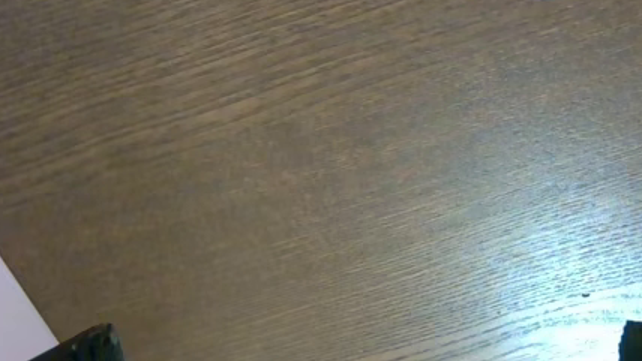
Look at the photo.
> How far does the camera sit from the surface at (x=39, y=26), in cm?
It's about 22.4 cm away.
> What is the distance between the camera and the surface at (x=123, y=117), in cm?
Looks like 23.5 cm.
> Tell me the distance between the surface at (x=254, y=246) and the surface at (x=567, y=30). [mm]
Somewhere around 186 mm.
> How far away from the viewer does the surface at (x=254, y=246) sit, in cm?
25.2 cm or so.
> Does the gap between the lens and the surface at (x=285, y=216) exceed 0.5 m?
no
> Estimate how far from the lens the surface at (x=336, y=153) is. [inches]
I'd say 9.4 in.
